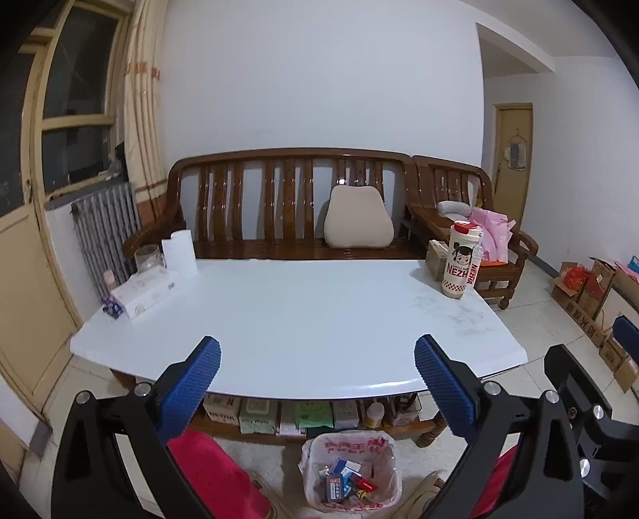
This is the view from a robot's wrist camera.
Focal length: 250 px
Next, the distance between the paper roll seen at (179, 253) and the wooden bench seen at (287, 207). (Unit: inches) 38in
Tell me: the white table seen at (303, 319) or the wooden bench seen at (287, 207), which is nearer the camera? the white table
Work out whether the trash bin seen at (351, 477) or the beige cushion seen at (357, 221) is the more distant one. the beige cushion
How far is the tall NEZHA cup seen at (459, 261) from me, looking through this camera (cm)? 52cm
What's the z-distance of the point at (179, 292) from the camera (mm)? 587mm
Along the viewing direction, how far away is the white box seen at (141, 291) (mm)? 503mm
